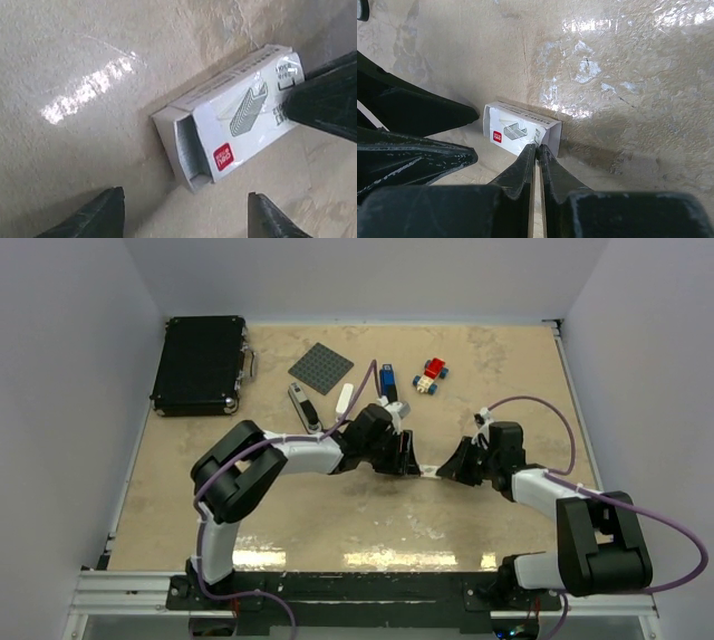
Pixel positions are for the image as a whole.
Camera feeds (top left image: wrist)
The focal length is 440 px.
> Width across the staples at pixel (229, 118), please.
The real width of the staples at pixel (229, 118) is roughly 34 mm.
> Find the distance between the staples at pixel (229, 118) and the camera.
The staples at pixel (229, 118) is at a depth of 158 mm.
